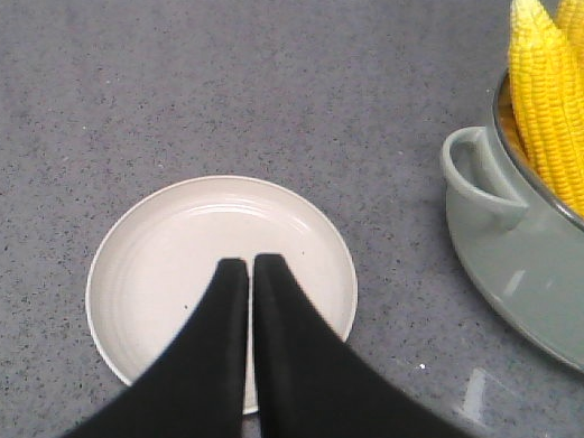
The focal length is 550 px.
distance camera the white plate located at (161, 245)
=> 44 cm.
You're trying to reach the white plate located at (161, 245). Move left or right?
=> Left.
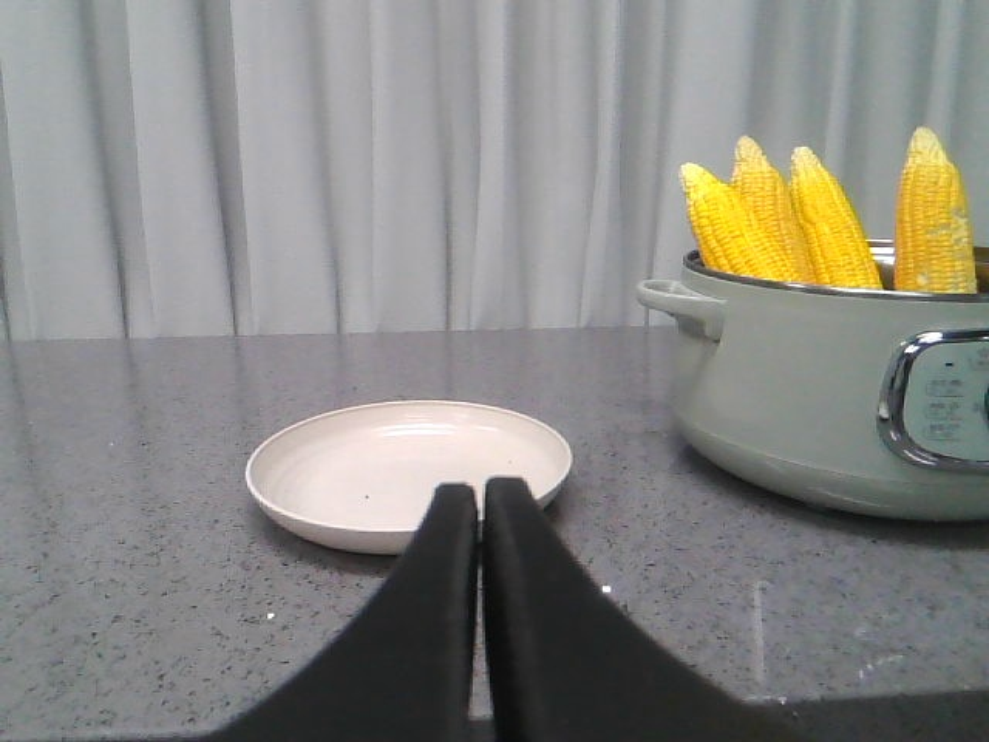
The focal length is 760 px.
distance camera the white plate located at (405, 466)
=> 49 cm.
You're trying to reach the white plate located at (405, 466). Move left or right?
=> Left.
